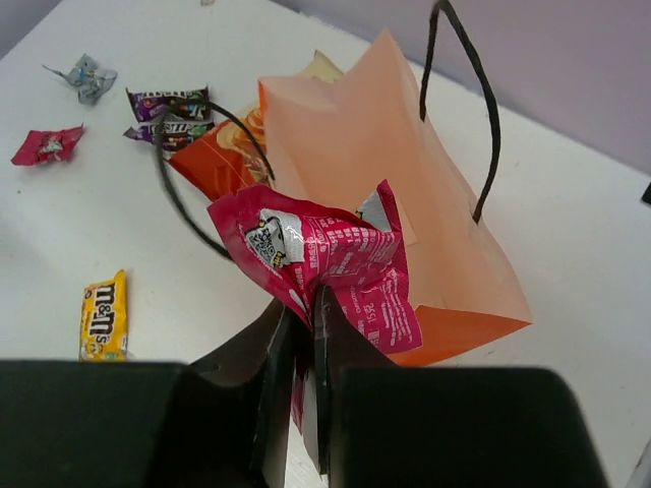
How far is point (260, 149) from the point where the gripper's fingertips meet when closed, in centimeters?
33.3

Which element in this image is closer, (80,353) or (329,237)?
(329,237)

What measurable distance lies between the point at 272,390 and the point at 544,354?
0.440 metres

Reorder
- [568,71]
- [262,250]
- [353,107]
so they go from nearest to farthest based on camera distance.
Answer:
[262,250] < [353,107] < [568,71]

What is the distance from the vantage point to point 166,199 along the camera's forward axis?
566mm

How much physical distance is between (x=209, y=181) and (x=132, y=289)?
19.5 centimetres

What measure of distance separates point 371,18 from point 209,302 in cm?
45.8

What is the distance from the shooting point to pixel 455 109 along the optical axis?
546mm

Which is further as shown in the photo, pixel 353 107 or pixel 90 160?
pixel 90 160

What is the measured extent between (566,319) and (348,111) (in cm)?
34.1

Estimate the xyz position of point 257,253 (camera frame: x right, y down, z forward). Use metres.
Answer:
(-0.020, 0.001, 0.116)

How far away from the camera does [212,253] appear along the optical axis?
529 millimetres

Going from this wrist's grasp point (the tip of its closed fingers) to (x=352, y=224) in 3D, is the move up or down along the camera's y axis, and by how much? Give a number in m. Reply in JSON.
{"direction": "up", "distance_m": 0.025}

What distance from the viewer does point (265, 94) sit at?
0.270m

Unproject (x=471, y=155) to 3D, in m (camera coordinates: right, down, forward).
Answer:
(0.191, -0.125, 0.521)

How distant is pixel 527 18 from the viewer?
0.425 m

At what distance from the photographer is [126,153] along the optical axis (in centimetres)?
60.3

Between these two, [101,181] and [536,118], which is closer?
[536,118]

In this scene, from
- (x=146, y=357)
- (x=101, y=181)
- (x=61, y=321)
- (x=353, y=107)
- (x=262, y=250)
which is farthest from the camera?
(x=101, y=181)

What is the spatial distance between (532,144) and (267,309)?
51.3 cm

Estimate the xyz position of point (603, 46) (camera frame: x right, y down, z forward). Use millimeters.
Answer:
(282, -207, 399)

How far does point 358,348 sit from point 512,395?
0.057m

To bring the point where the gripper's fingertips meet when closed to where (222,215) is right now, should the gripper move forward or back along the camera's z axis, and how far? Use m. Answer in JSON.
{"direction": "back", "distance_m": 0.033}

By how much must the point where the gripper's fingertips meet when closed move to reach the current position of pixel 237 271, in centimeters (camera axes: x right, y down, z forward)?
(-10.8, 1.2, 36.8)

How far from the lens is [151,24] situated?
2.242 feet

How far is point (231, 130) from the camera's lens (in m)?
0.465

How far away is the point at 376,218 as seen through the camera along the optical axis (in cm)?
14.6
